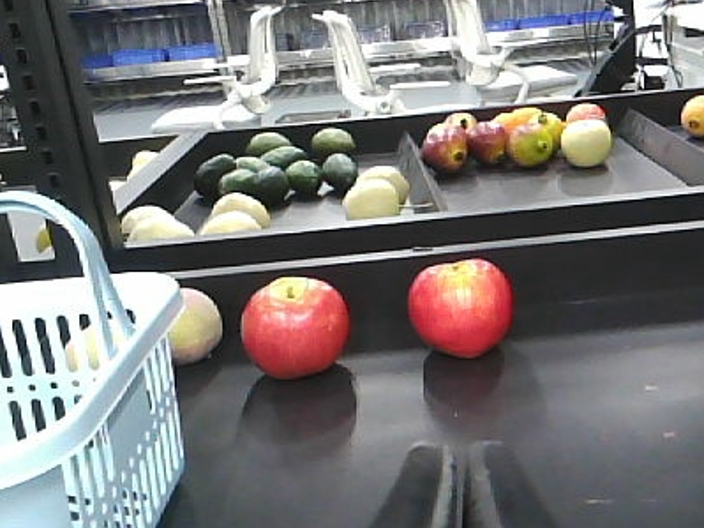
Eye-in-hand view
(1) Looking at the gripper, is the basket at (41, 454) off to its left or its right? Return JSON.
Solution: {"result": "left"}
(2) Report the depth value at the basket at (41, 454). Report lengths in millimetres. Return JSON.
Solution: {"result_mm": 415}
